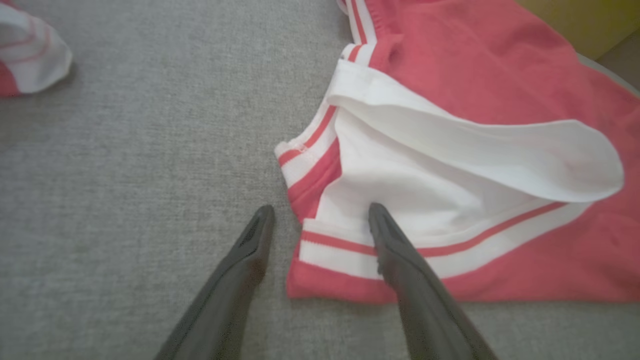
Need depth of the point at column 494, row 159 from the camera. approximately 10.4 cm
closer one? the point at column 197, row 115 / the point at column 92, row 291 the point at column 92, row 291
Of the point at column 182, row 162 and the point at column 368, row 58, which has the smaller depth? the point at column 182, row 162
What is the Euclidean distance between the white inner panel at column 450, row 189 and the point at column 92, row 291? approximately 13.6 cm
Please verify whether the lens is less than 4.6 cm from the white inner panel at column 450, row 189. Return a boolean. false
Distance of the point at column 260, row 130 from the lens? approximately 11.1 cm
